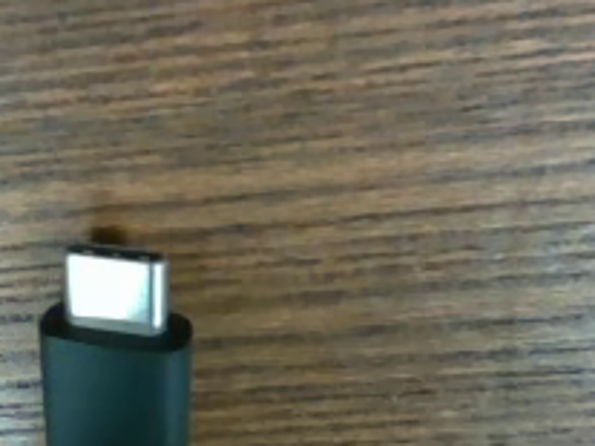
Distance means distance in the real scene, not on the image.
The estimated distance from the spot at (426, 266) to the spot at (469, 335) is 0.8 cm.
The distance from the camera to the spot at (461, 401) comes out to 8.4 cm.
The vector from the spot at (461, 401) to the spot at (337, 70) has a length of 3.2 cm.
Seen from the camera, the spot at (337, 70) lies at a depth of 7.0 cm.
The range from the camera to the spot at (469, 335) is 8.1 cm.
